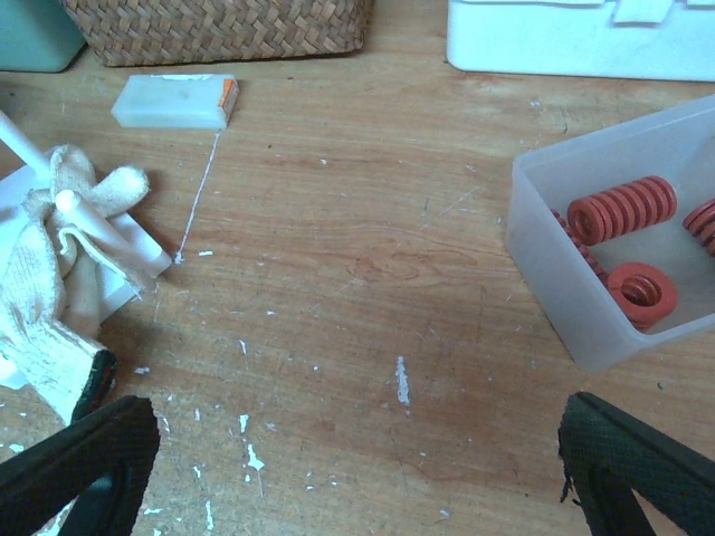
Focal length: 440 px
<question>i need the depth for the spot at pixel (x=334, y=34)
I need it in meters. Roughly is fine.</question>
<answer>Estimated at 0.36 m.</answer>
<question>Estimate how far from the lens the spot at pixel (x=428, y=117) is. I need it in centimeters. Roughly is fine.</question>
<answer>Looks like 34 cm.</answer>
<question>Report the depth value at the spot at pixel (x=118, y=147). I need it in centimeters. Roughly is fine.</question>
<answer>Estimated at 36 cm.</answer>
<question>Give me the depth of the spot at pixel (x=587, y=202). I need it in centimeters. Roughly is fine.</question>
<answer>25 cm or so.</answer>
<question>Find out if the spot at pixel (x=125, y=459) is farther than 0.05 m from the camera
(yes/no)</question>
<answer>Yes.</answer>
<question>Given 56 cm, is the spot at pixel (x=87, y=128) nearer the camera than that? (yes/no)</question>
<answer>Yes.</answer>
